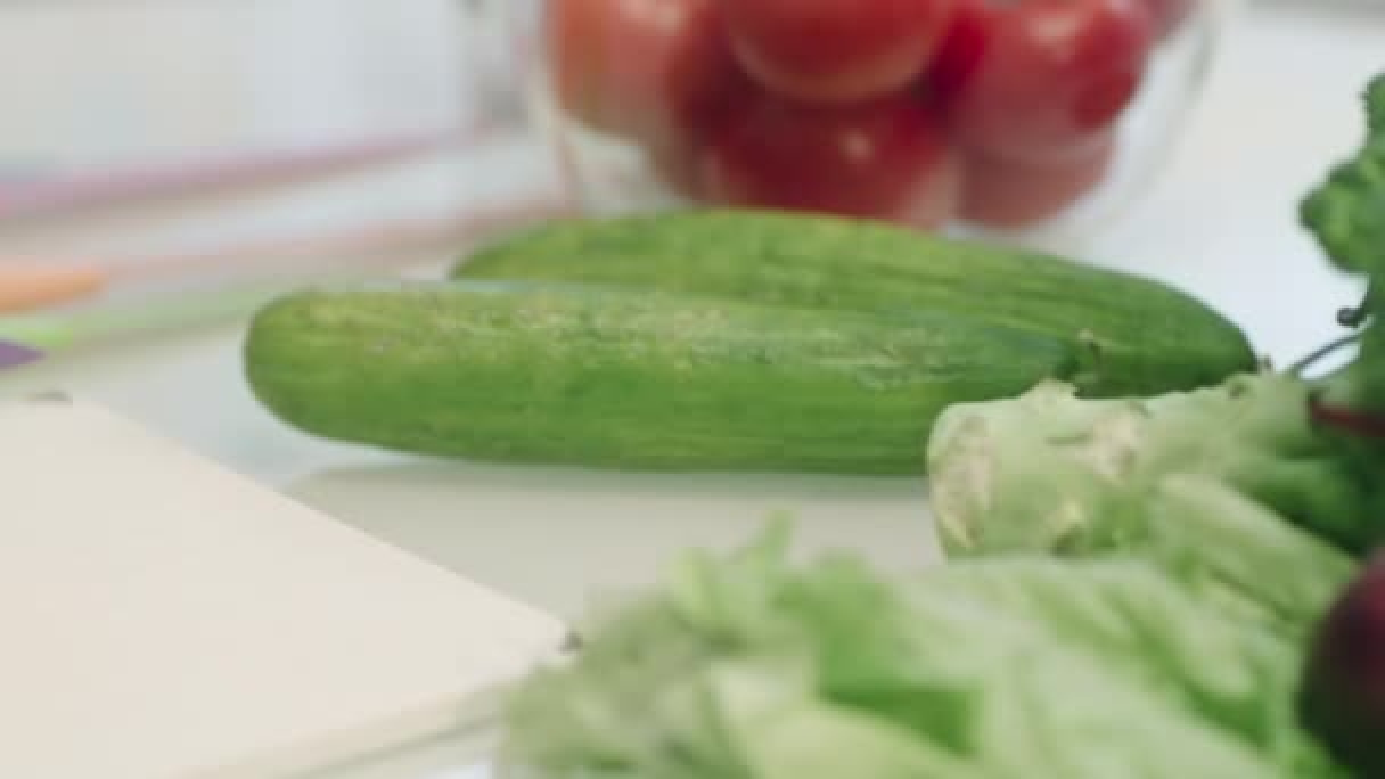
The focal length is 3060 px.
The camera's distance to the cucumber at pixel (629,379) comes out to 0.653 m.
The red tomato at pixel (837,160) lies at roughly 0.780 m from the camera.
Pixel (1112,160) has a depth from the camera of 0.826 m.
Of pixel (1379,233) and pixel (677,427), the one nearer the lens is pixel (1379,233).
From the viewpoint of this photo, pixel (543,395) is 0.656 m away.
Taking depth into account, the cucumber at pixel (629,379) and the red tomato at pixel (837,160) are 0.148 m apart.
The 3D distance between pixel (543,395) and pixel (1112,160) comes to 0.232 m.
